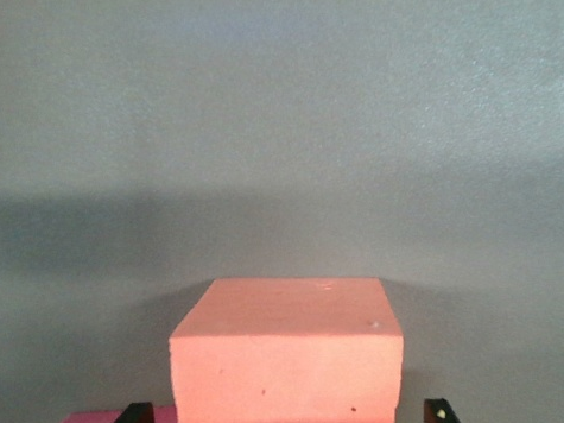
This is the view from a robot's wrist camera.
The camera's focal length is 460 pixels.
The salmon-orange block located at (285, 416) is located 4.4 centimetres from the end effector's fingertips.
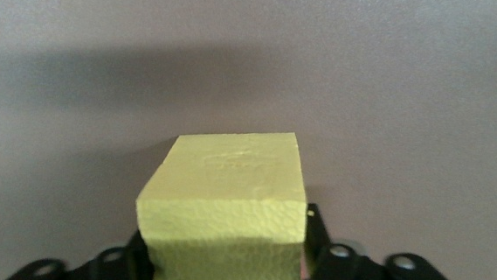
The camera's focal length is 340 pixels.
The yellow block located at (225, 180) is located 5.1 centimetres from the end effector's fingertips.
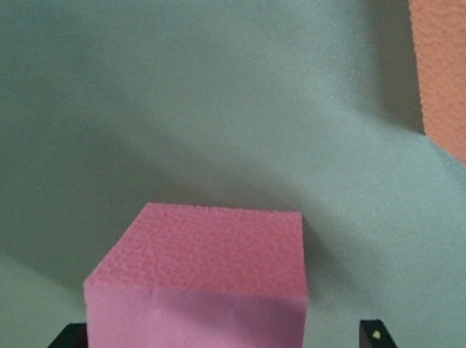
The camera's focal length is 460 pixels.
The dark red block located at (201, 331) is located 4.9 centimetres from the end effector's fingertips.
